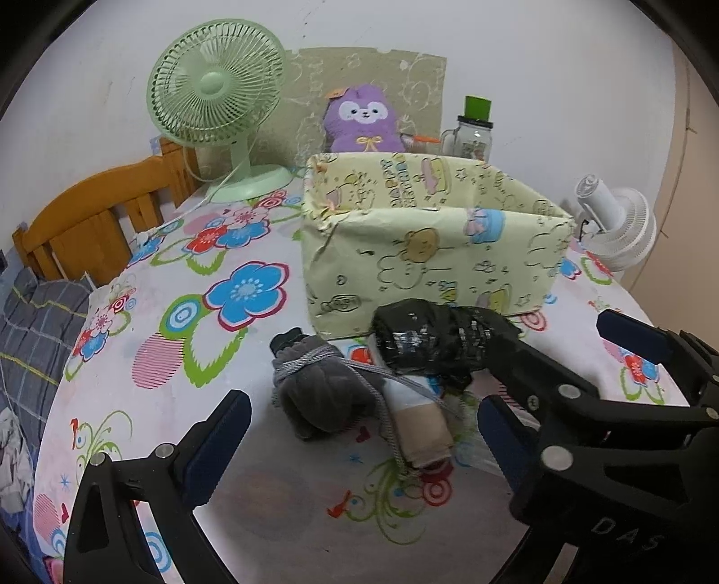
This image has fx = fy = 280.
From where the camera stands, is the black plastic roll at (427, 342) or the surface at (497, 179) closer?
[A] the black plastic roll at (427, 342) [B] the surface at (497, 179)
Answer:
A
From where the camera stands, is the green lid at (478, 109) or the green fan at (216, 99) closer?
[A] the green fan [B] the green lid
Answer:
A
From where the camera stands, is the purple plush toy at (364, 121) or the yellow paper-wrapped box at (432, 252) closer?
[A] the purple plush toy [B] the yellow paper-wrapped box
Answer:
B
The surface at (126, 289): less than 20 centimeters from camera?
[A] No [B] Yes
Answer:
A
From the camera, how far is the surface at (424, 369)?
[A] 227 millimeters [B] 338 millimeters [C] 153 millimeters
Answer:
C
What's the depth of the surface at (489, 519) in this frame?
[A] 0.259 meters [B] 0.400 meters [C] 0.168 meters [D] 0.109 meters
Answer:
D
